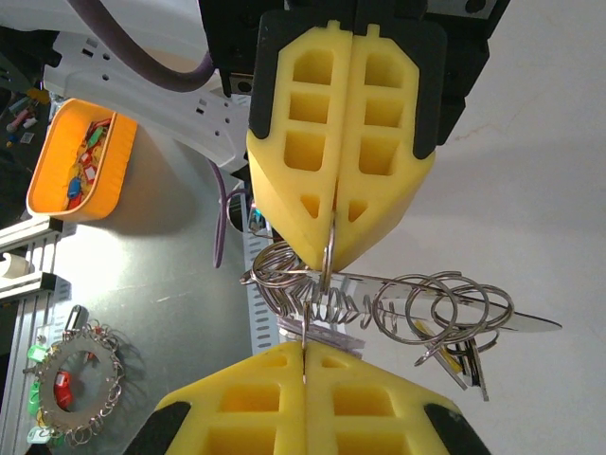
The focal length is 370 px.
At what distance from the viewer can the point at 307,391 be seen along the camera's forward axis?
0.223 ft

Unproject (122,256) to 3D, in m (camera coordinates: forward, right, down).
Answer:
(0.619, -0.298, 0.048)

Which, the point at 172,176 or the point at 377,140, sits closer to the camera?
the point at 377,140

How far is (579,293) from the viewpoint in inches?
15.24

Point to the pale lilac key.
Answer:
(320, 334)

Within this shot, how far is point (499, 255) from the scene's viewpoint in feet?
1.396

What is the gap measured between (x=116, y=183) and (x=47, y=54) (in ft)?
1.240

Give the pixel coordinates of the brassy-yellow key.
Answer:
[454, 357]

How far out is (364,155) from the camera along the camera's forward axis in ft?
0.335

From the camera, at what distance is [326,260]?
0.095 meters

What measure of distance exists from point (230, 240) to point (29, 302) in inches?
16.15

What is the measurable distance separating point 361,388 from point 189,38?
9.66 inches

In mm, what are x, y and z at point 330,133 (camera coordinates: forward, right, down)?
(97, 8, -25)

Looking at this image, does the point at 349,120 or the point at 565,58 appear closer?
the point at 349,120

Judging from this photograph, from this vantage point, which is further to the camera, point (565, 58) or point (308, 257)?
point (565, 58)

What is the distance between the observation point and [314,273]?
0.103 meters

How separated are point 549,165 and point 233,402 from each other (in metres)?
0.492

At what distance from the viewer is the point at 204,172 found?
2.026 feet

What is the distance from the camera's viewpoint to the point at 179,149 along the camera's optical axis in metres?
0.656
